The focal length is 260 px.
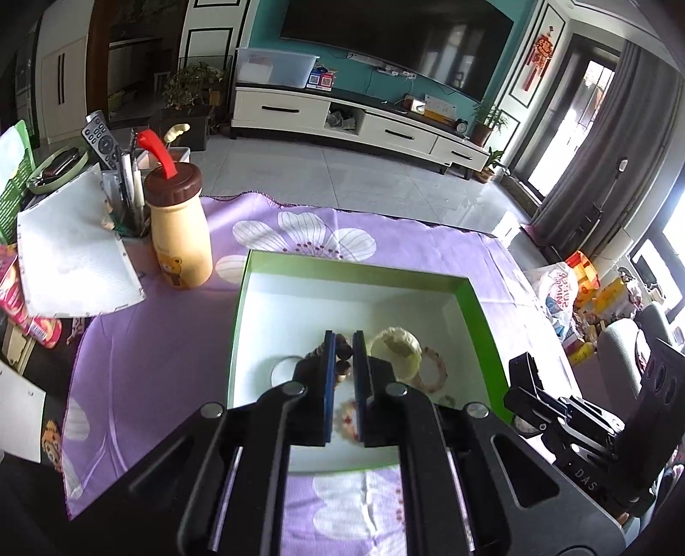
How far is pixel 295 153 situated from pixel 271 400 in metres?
1.684

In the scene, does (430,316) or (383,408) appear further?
(430,316)

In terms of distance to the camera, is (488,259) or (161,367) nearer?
(161,367)

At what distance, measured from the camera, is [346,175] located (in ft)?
4.938

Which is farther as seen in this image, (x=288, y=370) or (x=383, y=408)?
(x=288, y=370)

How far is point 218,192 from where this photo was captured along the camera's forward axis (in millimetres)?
1117

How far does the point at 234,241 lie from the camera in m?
0.353

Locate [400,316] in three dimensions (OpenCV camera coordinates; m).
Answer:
(0.077, 0.061, 0.341)

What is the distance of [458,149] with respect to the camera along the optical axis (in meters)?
1.810

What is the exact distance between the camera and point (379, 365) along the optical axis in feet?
0.306

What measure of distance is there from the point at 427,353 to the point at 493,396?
0.104 m

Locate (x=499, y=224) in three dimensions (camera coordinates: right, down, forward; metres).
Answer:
(1.222, -0.365, 1.765)

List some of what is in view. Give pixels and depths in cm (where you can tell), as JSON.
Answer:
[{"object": "brown cap", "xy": [173, 186], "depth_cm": 19.5}, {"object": "cream bracelet", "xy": [396, 347]}, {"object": "green box", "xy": [244, 299]}, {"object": "pen holder", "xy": [126, 192], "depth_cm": 23.0}, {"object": "pink bead bracelet", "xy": [433, 377]}]

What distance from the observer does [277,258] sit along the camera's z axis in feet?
0.875

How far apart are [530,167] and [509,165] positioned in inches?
11.03

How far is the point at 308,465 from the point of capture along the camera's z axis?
194mm

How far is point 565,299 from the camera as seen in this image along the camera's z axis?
0.882m

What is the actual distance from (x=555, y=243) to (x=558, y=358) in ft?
6.596
